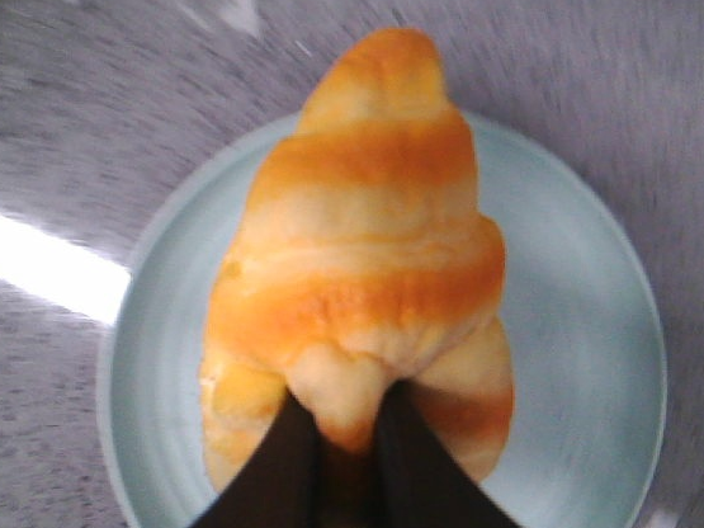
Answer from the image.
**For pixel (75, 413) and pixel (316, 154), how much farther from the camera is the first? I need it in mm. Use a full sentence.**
Along the optical axis, pixel (75, 413) lies beyond pixel (316, 154) by 121 mm.

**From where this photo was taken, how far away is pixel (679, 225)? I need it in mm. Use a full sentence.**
From the viewpoint of this photo, pixel (679, 225) is 258 mm away.

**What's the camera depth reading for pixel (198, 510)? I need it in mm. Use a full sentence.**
From the viewpoint of this photo, pixel (198, 510) is 238 mm away.

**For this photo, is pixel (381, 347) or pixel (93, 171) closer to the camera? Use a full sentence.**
Between pixel (381, 347) and pixel (93, 171), the one more in the foreground is pixel (381, 347).

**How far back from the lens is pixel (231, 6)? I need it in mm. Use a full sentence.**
The estimated depth of pixel (231, 6) from the camera is 237 mm.

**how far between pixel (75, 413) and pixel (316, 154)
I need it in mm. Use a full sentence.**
In the real scene, pixel (75, 413) and pixel (316, 154) are separated by 175 mm, point to point.

